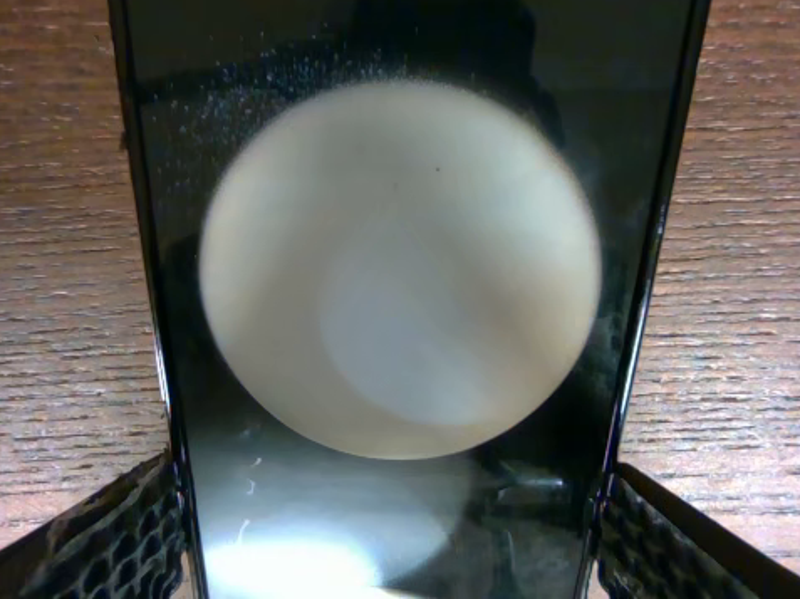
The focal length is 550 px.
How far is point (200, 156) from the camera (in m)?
0.077
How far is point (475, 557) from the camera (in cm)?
10.2
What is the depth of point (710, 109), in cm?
7.7
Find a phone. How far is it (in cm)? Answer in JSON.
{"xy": [465, 524], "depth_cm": 10.0}
